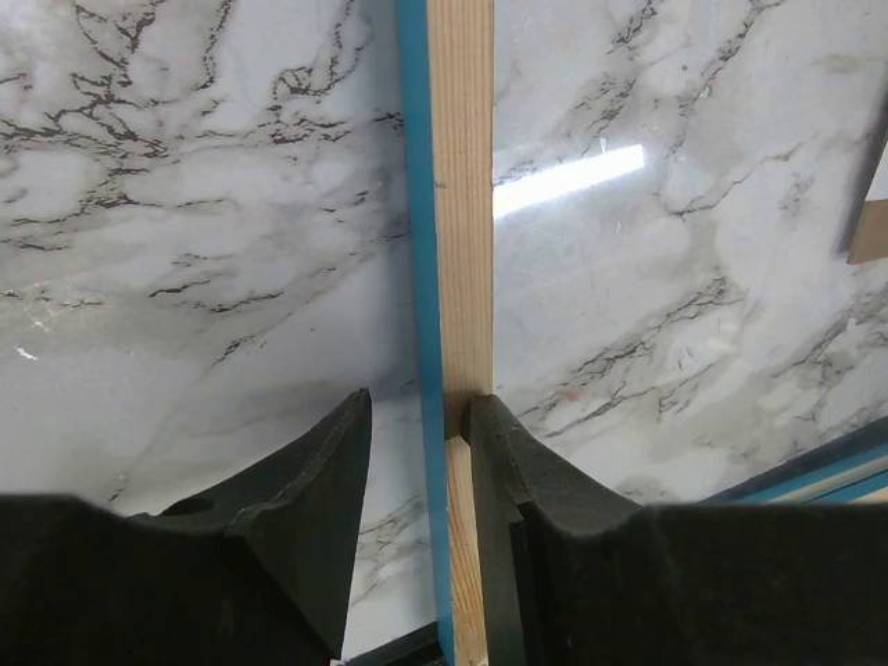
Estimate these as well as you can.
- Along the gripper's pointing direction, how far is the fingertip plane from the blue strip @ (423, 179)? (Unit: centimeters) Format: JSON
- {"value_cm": 3.0}
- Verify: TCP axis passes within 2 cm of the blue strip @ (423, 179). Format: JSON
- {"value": false}
